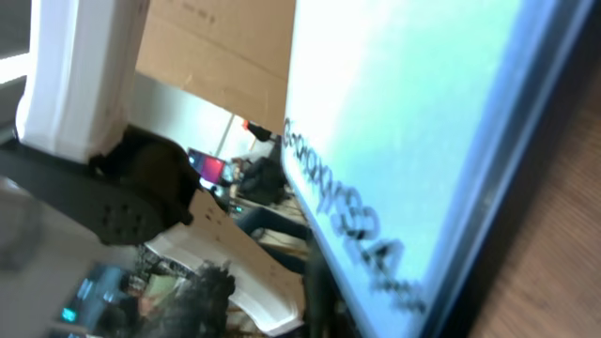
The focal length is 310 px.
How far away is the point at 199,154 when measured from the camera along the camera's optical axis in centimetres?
250.6

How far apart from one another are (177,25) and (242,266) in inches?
25.70

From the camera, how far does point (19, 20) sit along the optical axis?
101.18 inches

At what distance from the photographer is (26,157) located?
21.6 centimetres

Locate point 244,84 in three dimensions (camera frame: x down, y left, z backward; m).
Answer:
(-0.215, 0.139, -0.795)

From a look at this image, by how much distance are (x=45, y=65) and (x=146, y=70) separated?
0.64 metres

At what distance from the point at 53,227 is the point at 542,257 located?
4.66m

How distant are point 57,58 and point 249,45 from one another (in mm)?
610

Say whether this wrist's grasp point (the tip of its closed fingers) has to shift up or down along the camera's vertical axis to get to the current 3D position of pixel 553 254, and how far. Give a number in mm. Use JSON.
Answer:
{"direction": "down", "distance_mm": 47}

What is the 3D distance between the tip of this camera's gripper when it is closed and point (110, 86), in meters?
0.20

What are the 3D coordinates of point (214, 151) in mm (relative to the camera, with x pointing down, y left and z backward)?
(-195, 1031, -3769)

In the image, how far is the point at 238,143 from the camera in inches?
147.25

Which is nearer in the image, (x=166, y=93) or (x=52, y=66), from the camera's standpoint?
(x=52, y=66)

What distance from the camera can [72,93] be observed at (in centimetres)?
20.5

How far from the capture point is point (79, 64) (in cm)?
19.7

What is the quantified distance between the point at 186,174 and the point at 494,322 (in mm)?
344

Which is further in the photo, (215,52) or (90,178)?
(215,52)

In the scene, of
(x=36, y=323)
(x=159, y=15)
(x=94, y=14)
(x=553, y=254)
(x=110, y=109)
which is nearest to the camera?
(x=94, y=14)

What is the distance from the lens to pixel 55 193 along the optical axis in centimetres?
23.2

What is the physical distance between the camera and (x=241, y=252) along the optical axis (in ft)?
1.05

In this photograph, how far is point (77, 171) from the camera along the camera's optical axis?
226 millimetres

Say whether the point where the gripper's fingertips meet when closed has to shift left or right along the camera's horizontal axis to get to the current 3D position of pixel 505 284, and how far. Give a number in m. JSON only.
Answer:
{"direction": "right", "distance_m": 0.215}

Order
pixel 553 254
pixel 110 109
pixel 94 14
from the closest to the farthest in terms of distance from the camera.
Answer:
pixel 94 14
pixel 110 109
pixel 553 254

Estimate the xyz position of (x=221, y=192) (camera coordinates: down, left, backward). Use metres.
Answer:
(0.212, 0.639, -2.536)

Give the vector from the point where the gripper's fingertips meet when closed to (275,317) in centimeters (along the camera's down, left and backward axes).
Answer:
(14.1, 2.6, -26.0)

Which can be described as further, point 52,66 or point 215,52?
point 215,52

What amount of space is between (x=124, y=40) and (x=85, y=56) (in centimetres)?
2.6
